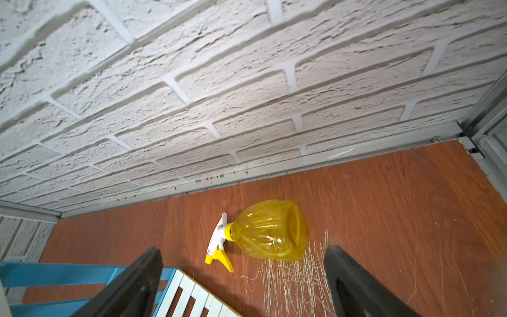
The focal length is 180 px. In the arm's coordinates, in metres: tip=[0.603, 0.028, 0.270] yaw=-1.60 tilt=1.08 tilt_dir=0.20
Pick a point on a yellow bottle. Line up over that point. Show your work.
Yellow bottle: at (268, 229)
Spot straight below the gripper: (306, 272)
Error right in the picture: about -0.040 m
Error up in the picture: about 0.052 m
Picture right, in the arm's axes = (cos(yaw), sin(yaw)) = (cos(-1.60), sin(-1.60)) = (-0.029, -1.000)
Picture up, in the arm's axes = (-sin(yaw), cos(yaw)) = (1.000, -0.029)
Move = error right * picture right + error up * picture up = -0.040 * (-0.029, -1.000) + 0.052 * (1.000, -0.029) = (0.053, 0.038) m
Target = tip + move = (0.603, 0.028) + (0.053, 0.038) = (0.656, 0.066) m
Distance to move = sqrt(0.053^2 + 0.038^2) = 0.065 m
Lined up already (within 0.02 m)? 0.065 >= 0.02, so no
